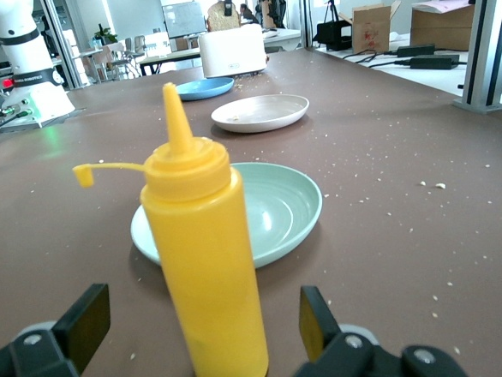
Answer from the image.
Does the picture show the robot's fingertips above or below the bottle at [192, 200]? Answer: below
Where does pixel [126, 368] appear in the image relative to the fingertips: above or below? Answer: below
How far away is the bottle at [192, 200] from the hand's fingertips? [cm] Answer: around 5.6 cm
